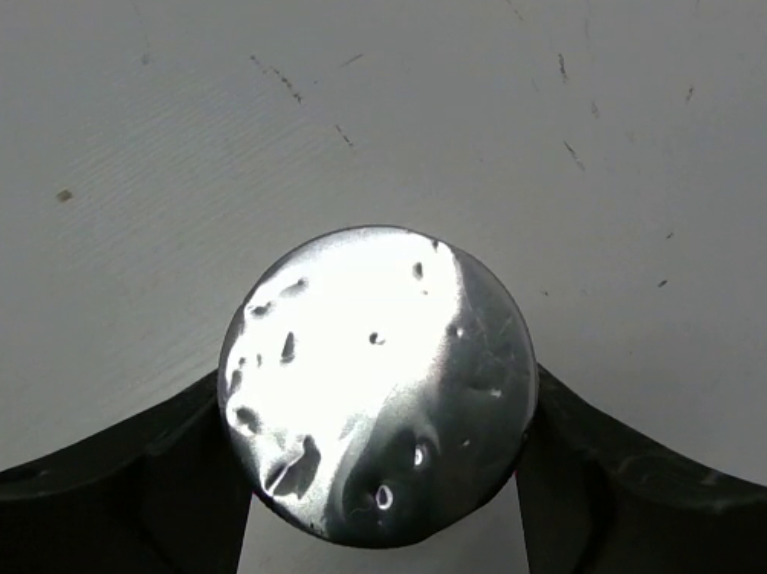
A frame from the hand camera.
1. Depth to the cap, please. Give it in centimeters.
10.1
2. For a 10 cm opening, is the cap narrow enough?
yes
